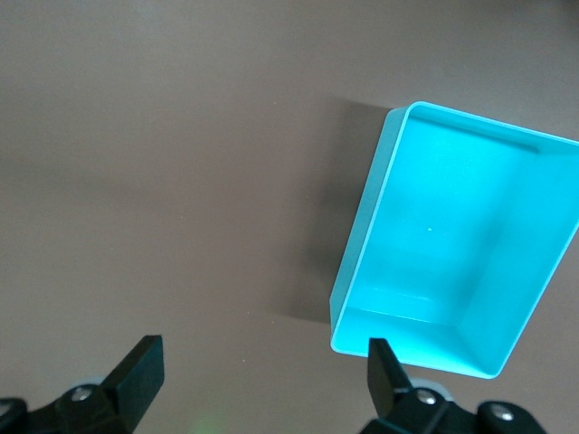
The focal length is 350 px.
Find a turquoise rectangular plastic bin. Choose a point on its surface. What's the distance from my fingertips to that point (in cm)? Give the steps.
Where the fingertips would meet: pixel (268, 345), depth ≈ 16.4 cm
Turquoise rectangular plastic bin: pixel (467, 217), depth ≈ 50.6 cm
Forward = object depth - fingertip depth = 50.6 - 16.4 = 34.2 cm
Right of the fingertips ≈ 26.6 cm
Down from the fingertips ≈ -6.1 cm
Straight-line distance = sqrt(forward^2 + right^2 + down^2) = sqrt(34.2^2 + 26.6^2 + (-6.1)^2) = 43.8 cm
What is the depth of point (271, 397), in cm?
60.5
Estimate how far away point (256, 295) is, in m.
0.54
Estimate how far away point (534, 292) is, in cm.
44.0
